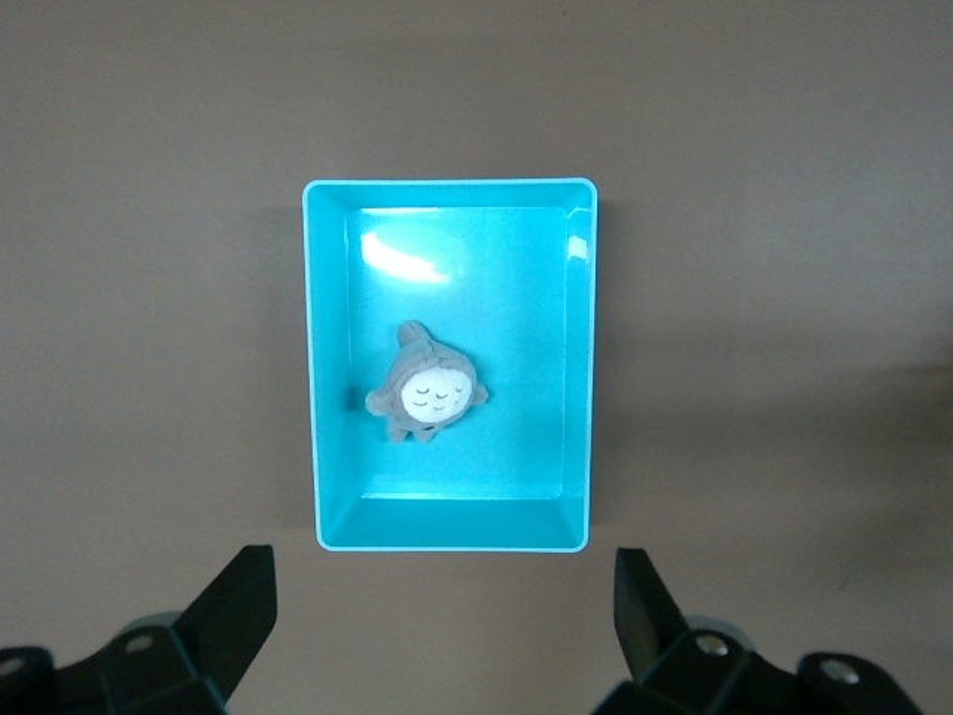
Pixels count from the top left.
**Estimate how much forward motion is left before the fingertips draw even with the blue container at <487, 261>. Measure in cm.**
approx. 42.6cm

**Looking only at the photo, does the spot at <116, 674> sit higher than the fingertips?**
no

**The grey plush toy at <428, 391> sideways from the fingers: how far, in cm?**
3.8cm to the left

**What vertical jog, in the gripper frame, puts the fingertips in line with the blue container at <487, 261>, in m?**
0.128m up

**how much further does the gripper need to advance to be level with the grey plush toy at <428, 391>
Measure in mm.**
approx. 360mm

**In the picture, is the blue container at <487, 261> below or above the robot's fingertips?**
above

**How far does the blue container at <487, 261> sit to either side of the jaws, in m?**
0.016m to the right

